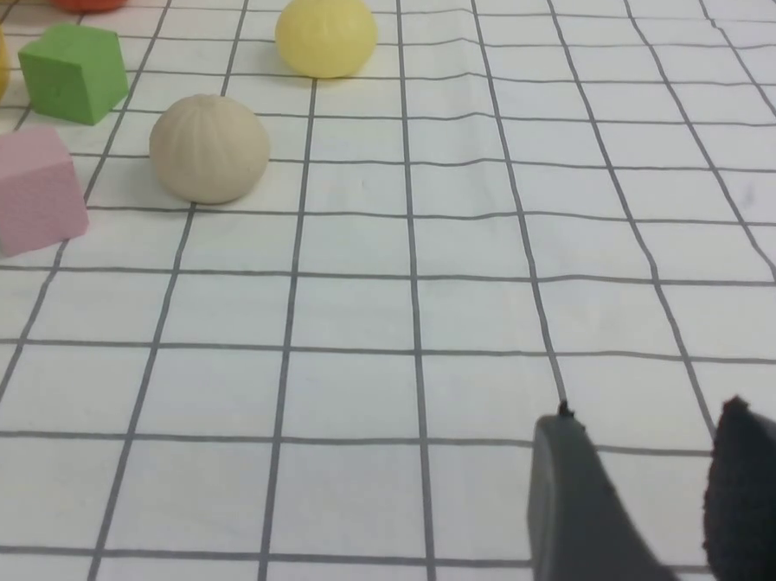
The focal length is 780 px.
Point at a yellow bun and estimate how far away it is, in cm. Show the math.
Location: (324, 24)
Edge pixels: (275, 33), (376, 33)
Apparent size = 376 - 275 = 101 px
Physical size ≈ 5.4 cm
Distance = focal length · physical size / apparent size = 780 · 5.4 / 101 = 41.7 cm
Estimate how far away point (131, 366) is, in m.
0.282
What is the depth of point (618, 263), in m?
0.323
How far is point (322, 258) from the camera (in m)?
0.324
